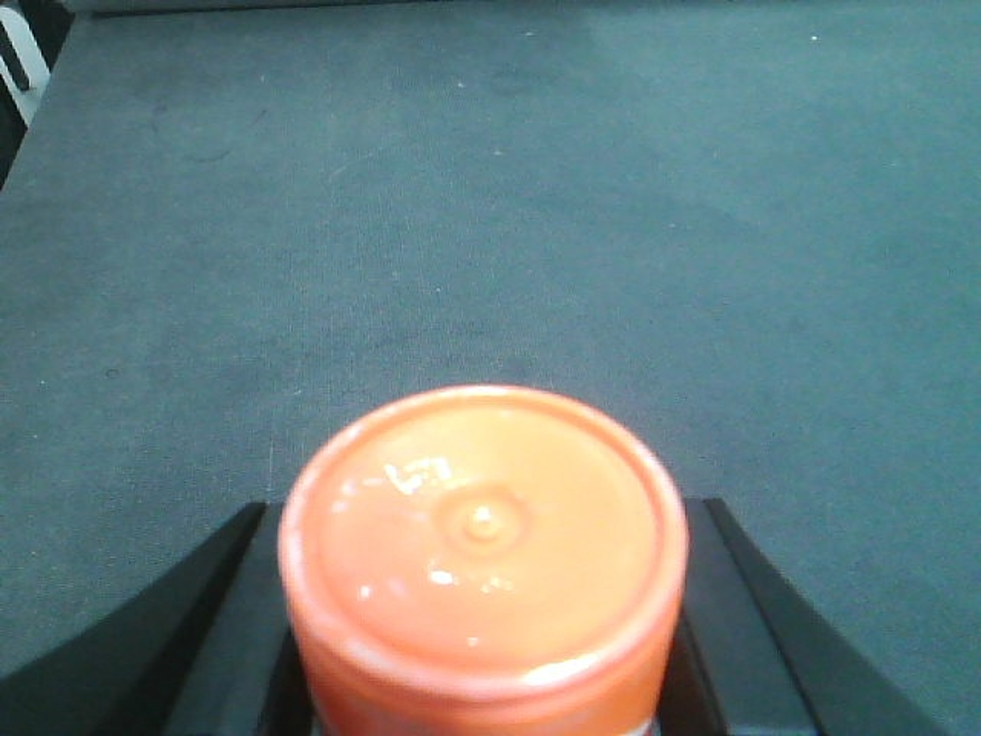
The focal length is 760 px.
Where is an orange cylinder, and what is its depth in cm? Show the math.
Location: (485, 537)
Edges: (281, 561), (684, 561)
Size in pixels = 684 − 281 = 403 px
Real size ≈ 4.4 cm
Depth = focal length × real size ÷ size in pixels = 760 × 4.4 ÷ 403 = 8.3 cm
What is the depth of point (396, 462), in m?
0.10
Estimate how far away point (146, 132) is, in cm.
69.4
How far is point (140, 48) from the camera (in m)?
0.79
